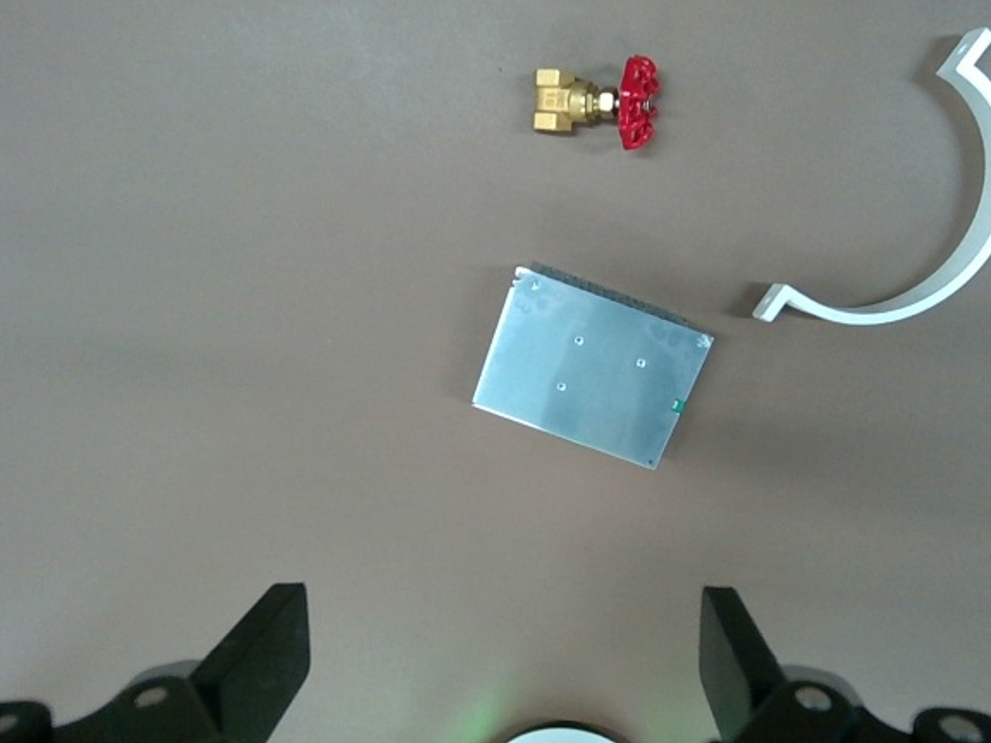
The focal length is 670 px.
fingertip proximity the red-handled brass valve at [568, 100] or the white curved clamp at [959, 69] = red-handled brass valve
